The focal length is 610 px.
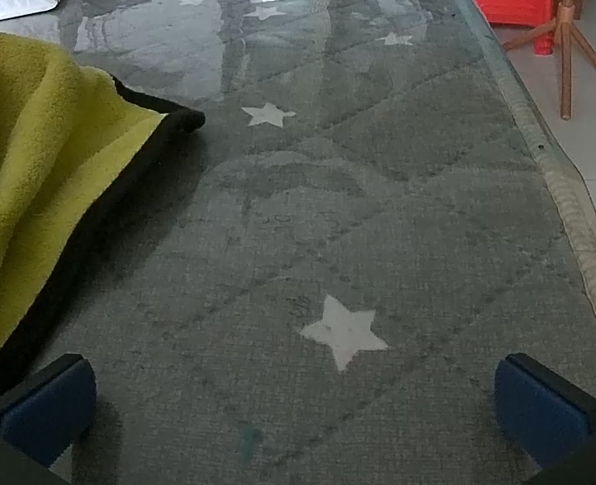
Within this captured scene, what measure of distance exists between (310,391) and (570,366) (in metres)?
0.07

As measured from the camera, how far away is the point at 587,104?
1.68 m

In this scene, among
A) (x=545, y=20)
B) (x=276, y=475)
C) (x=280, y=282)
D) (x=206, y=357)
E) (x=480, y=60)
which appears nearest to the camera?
(x=276, y=475)

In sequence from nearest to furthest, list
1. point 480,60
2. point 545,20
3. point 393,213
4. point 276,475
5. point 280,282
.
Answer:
point 276,475, point 280,282, point 393,213, point 480,60, point 545,20

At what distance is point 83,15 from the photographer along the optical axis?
1.205ft

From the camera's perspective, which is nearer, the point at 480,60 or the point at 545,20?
the point at 480,60

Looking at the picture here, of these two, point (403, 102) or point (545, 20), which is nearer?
point (403, 102)

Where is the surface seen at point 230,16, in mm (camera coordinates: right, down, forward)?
(-41, -135, 351)

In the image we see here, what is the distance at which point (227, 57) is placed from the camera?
0.30 metres

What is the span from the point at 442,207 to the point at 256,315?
77mm

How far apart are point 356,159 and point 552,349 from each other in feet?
0.35

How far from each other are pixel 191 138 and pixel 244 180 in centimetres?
3.8

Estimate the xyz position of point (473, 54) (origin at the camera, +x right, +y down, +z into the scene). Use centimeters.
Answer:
(9.3, -9.9, 30.7)

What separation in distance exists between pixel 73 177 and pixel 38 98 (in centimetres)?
3.0

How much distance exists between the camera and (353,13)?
0.35m

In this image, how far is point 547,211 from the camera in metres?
0.20

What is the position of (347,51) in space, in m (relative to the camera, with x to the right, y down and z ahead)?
(0.025, -0.098, 0.307)

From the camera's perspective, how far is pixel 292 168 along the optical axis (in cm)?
22.5

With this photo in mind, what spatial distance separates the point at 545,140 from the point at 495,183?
0.04m

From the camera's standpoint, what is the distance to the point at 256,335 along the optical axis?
0.16m

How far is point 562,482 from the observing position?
0.06 metres

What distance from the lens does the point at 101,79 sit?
21.9 cm

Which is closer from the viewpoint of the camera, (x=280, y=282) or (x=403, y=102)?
(x=280, y=282)
